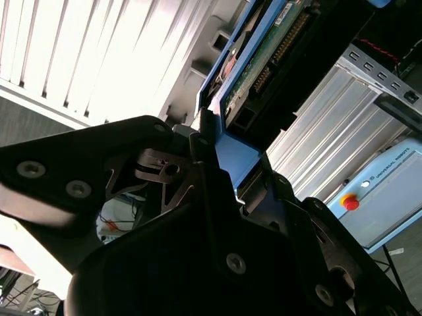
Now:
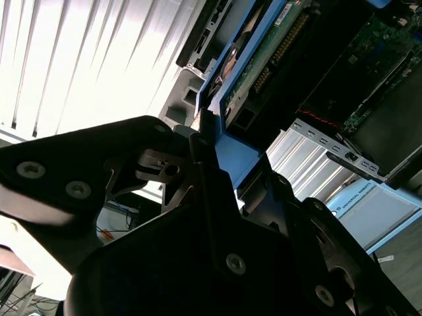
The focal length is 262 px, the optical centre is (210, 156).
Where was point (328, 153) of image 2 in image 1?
[378, 100]
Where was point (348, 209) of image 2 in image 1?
[382, 179]
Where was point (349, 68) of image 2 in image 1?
[396, 11]
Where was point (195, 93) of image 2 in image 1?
[224, 40]
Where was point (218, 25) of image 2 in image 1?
out of view
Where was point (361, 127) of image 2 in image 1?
hidden
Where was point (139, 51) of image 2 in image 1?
out of view
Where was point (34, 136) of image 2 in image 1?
[44, 97]
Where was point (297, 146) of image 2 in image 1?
[330, 108]
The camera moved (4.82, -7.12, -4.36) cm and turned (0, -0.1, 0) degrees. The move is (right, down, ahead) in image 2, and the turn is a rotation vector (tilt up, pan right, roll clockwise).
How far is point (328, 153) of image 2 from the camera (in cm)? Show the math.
In image 1: (378, 100)
Lens distortion: small
Without the rotation = (378, 100) rotated by (0, 0.1, 0) degrees = (379, 100)
Disparity in y = 100 - 153 = -53 px
Pixels from centre = 100 - 156 = -56 px
Depth = (focal length × move down - pixels from centre × move ahead) / disparity = (262 × (-7.12) - (-56) × (-4.36)) / (-53) = (-1865.44 - 244.16) / (-53) = -2109.6 / (-53) = 39.8 cm
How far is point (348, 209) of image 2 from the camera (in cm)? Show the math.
In image 1: (382, 179)
Lens distortion: small
Without the rotation = (382, 179) rotated by (0, 0.1, 0) degrees = (383, 179)
Disparity in x = 383 - 348 = 35 px
Pixels from centre = 383 - 210 = 173 px
Depth = (focal length × move right - pixels from centre × move ahead) / disparity = (262 × 4.82 - 173 × (-4.36)) / 35 = (1262.84 - (-754.28)) / 35 = 2017.12 / 35 = 57.6 cm
